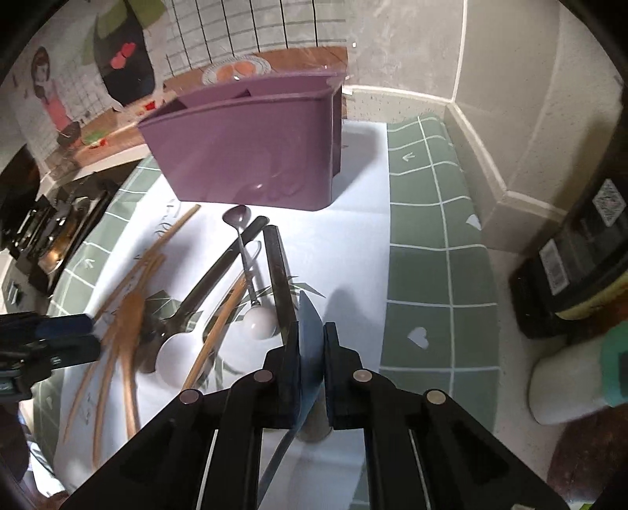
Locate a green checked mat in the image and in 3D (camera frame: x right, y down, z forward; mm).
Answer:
(435, 252), at (96, -11, 173)

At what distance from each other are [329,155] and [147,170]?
11.30 inches

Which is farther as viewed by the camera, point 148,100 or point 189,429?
point 148,100

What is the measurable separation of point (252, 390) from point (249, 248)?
14.1 cm

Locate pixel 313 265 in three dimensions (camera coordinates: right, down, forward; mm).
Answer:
(0, 0, 181)

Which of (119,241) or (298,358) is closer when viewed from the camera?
(298,358)

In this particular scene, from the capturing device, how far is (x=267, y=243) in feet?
0.64

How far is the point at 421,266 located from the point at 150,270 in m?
0.24

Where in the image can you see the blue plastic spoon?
[310,334]

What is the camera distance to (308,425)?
0.12m

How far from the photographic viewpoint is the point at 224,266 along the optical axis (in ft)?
0.61

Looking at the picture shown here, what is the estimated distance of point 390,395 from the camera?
6.8 centimetres

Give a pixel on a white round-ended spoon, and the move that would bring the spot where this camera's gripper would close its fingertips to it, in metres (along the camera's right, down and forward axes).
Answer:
[256, 319], offset (-0.038, -0.001, 0.025)

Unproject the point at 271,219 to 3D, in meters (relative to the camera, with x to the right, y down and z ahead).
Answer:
(-0.036, -0.042, 0.208)

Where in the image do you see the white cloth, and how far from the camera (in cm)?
(346, 243), 18.8 cm

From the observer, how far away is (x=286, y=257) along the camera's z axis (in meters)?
0.19

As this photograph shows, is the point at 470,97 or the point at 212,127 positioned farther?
the point at 470,97

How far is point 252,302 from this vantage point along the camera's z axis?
16.7cm

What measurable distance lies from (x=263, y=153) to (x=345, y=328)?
138mm

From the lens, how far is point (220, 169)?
186 mm

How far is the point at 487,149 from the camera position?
0.16 m
